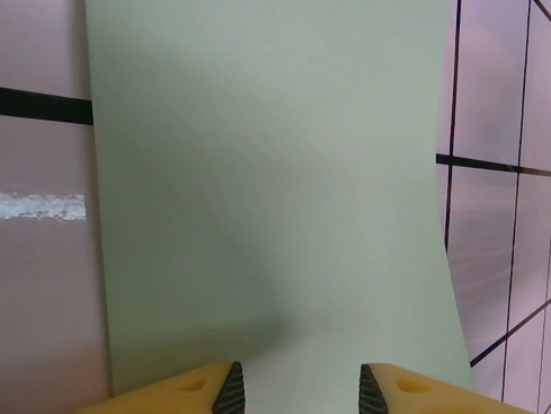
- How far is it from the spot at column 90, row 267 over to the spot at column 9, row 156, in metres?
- 0.022 metres
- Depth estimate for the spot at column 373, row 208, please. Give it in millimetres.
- 141 millimetres
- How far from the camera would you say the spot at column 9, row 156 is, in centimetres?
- 6.8 centimetres
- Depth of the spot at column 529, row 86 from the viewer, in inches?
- 10.2 inches
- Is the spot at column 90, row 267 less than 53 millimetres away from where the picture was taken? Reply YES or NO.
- NO
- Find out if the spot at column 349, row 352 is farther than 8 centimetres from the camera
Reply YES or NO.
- YES
